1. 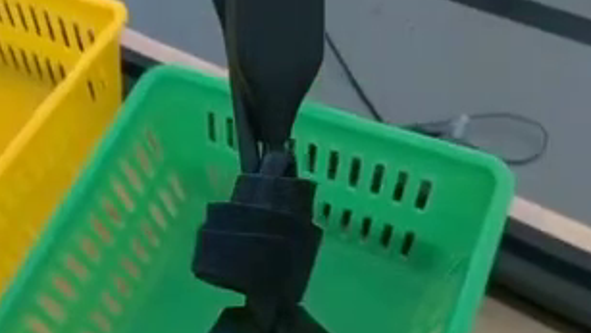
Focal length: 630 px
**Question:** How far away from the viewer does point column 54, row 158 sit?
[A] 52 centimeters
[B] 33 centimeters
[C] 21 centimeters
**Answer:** [C]

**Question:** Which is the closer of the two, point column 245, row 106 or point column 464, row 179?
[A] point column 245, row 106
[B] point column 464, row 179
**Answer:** [A]

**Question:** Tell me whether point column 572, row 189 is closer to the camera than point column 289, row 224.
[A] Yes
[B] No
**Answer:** [B]

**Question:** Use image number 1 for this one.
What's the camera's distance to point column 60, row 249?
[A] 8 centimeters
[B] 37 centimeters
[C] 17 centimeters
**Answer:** [C]

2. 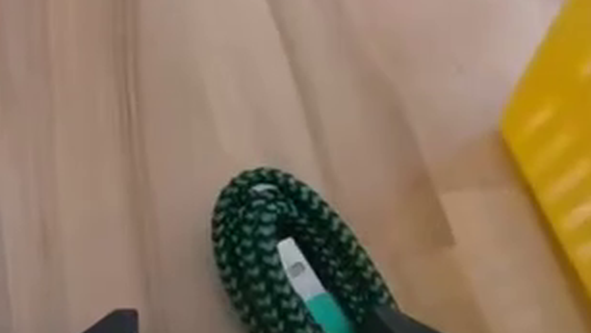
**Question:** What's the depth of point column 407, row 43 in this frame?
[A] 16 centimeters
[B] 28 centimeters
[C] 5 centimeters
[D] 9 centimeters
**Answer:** [A]

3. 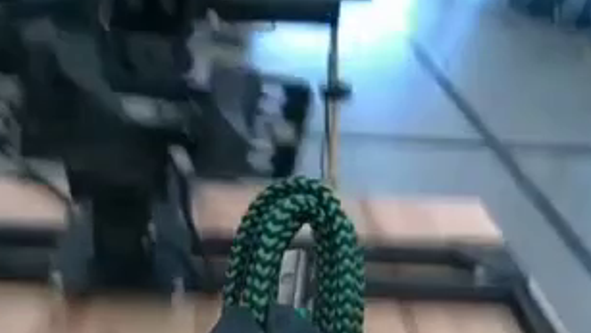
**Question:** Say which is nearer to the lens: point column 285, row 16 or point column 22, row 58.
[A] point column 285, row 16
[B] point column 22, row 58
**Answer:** [B]

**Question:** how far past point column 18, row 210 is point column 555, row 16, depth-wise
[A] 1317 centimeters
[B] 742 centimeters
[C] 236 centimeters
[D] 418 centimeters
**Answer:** [D]

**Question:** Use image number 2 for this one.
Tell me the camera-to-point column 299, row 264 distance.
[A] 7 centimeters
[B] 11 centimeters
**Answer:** [B]

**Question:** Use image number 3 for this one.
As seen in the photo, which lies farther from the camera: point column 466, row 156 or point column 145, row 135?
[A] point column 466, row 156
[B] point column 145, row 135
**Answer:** [A]

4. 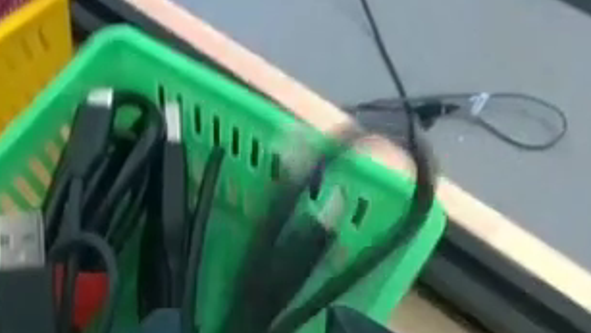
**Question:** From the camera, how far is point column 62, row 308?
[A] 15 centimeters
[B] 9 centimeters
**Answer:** [A]

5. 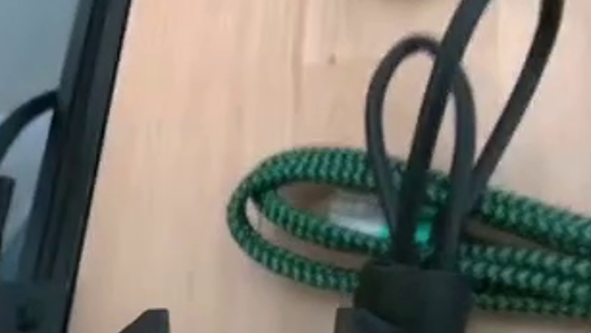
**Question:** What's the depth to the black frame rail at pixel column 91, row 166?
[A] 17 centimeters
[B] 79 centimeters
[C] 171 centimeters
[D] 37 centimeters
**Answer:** [A]

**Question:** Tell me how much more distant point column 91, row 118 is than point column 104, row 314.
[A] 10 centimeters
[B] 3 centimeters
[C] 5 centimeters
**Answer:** [B]

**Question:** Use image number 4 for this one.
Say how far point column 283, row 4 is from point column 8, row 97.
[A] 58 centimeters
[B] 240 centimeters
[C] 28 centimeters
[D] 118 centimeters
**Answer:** [D]

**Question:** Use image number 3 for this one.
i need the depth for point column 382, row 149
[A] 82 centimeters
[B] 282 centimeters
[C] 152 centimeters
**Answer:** [B]

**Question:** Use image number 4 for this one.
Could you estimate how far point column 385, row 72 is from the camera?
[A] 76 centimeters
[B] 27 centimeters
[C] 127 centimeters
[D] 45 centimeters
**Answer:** [C]

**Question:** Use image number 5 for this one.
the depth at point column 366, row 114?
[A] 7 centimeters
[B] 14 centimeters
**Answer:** [B]

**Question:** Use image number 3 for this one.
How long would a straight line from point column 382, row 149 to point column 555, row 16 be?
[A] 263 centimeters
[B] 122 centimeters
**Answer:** [A]

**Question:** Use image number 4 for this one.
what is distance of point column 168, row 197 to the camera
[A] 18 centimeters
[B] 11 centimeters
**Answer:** [A]

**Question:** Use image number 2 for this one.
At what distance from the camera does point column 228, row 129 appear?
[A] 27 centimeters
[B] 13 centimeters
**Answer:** [B]

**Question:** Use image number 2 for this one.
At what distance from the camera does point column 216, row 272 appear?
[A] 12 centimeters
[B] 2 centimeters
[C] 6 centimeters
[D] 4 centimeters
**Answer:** [A]

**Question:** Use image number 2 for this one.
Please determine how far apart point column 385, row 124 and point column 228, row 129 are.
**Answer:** 4 centimeters

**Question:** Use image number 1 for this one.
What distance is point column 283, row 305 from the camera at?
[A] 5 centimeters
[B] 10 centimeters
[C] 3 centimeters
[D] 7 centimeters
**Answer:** [B]

